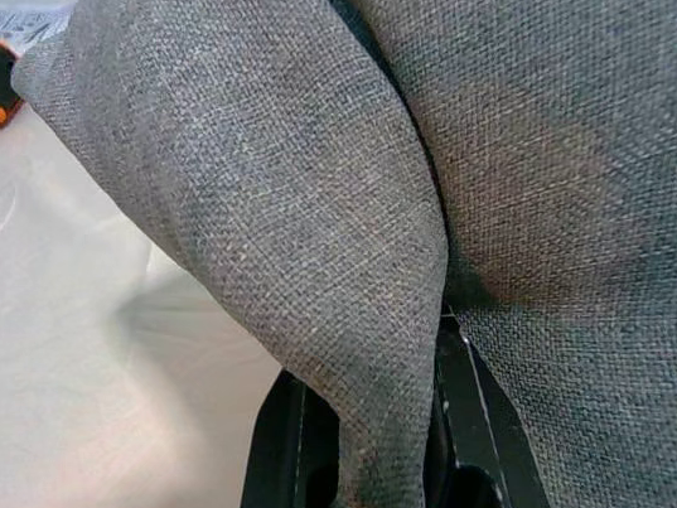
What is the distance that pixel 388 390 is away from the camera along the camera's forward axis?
63mm

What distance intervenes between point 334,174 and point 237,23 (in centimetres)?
2.7

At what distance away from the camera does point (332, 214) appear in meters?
0.066

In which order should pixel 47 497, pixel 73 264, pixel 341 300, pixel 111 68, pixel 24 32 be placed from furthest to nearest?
pixel 24 32 → pixel 73 264 → pixel 47 497 → pixel 111 68 → pixel 341 300

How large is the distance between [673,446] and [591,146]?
0.146ft

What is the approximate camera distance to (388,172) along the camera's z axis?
0.071 metres

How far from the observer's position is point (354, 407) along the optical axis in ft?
0.205

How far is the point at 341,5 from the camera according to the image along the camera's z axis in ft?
0.254

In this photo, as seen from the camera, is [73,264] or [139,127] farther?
[73,264]

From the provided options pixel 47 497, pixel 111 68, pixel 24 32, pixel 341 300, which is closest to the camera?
pixel 341 300

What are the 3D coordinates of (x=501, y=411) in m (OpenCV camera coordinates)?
(0.021, 0.021, 0.067)

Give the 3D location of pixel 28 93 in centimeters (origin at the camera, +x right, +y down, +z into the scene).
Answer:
(-7.8, -4.0, 12.8)

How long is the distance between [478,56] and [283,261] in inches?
1.53

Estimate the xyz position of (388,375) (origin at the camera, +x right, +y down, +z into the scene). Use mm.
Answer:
(6, 15, 63)

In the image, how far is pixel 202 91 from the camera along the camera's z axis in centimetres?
7.3

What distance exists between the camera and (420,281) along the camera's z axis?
6.8 cm

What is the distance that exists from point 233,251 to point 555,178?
0.149ft

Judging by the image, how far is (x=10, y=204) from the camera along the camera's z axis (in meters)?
0.426

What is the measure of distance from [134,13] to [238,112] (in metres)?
0.031

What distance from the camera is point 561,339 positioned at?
0.083 m

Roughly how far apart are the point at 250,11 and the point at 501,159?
4.2 centimetres

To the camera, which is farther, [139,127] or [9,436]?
[9,436]

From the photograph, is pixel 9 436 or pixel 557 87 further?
pixel 9 436
